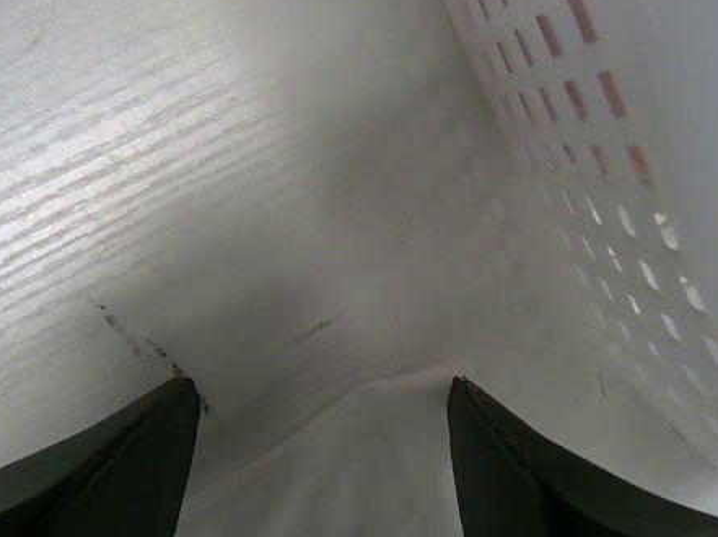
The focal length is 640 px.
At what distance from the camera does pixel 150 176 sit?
14.1 centimetres

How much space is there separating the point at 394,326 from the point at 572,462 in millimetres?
71

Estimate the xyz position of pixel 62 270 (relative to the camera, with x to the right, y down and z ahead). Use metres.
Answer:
(-0.065, 0.001, 0.138)

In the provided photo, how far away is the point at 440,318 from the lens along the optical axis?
0.16 m

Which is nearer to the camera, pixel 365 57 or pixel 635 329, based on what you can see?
pixel 635 329

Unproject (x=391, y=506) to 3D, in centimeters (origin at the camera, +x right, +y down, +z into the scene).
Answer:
(0.9, 6.2, 16.2)

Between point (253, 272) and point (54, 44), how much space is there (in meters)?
0.06

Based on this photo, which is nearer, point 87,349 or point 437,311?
point 87,349

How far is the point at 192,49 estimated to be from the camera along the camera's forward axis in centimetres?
14.2

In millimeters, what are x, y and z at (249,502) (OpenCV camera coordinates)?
(-27, 58, 152)

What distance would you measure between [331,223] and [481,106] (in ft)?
0.16

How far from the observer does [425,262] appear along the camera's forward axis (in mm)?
160

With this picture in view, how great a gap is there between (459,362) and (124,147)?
0.313 feet

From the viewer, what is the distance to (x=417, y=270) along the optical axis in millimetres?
160

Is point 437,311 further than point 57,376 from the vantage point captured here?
Yes

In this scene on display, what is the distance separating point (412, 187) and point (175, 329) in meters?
0.07

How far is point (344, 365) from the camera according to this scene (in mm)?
156

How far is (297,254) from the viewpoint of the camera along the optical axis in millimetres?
151

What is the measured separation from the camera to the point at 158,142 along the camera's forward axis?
0.464ft

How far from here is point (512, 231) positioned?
0.17m

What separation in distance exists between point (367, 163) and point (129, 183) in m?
0.05
